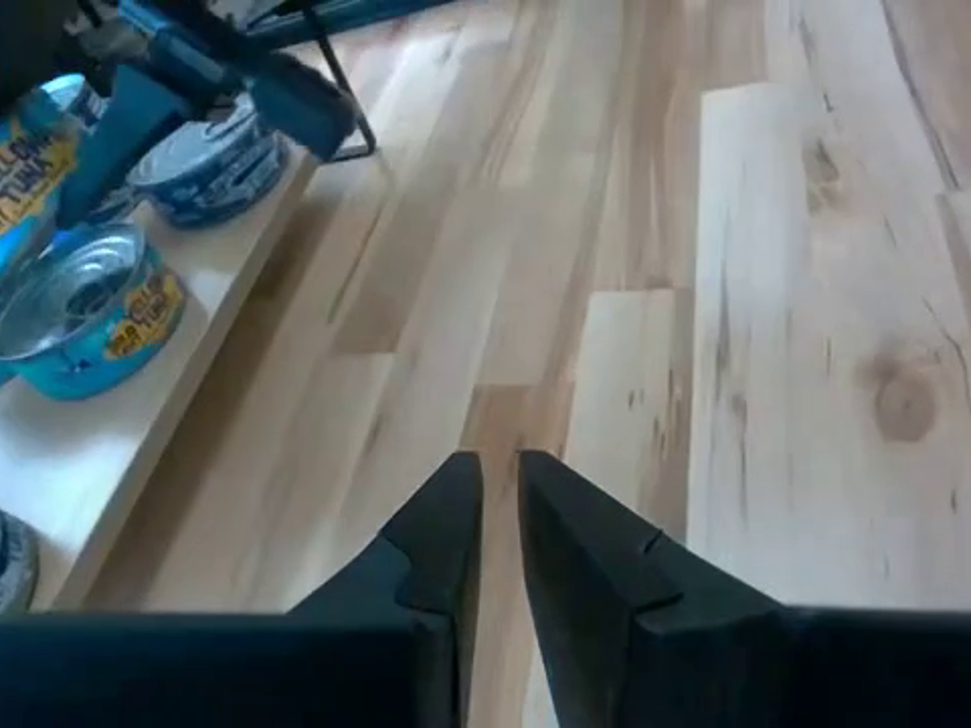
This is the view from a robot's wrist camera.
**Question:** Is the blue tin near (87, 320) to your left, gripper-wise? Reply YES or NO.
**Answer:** YES

